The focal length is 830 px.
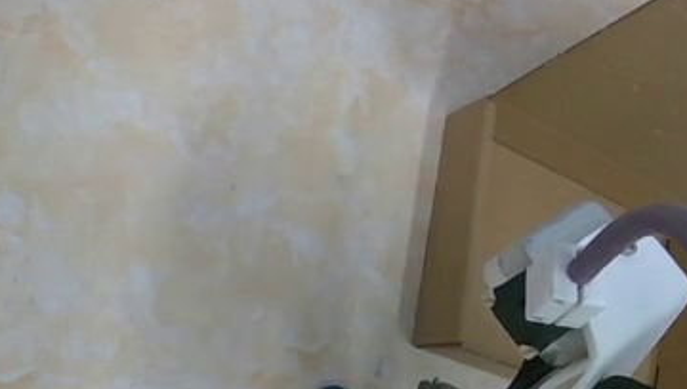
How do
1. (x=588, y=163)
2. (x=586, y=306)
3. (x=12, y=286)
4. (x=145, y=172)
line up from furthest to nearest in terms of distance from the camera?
(x=588, y=163) > (x=145, y=172) > (x=12, y=286) > (x=586, y=306)

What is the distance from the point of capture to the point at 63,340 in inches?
12.60

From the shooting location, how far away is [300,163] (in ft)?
1.356

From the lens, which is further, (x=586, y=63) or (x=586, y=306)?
(x=586, y=63)

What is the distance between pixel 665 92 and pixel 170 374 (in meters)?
0.285

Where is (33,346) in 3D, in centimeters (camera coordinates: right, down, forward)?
(-12.4, 6.0, 31.1)

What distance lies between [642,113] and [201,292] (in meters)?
0.255

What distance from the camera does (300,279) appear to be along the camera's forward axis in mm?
400

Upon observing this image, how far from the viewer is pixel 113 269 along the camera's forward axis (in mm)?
340

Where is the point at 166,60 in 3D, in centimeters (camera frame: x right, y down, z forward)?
(-8.1, -6.1, 37.8)

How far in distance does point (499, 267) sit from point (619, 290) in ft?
0.116

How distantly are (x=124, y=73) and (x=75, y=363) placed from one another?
130 millimetres

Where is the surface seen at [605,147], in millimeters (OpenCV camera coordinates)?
(143, -24, 509)

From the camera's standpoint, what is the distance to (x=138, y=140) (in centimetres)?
36.1

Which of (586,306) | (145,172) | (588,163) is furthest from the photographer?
(588,163)

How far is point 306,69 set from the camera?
1.401ft

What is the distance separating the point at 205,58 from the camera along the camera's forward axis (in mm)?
391

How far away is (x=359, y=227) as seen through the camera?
0.428 metres

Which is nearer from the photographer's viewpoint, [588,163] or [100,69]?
[100,69]

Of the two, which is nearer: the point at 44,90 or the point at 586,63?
the point at 44,90

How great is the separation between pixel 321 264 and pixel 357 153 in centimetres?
6.4

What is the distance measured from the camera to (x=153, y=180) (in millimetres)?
361

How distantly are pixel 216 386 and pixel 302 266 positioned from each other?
0.246 feet
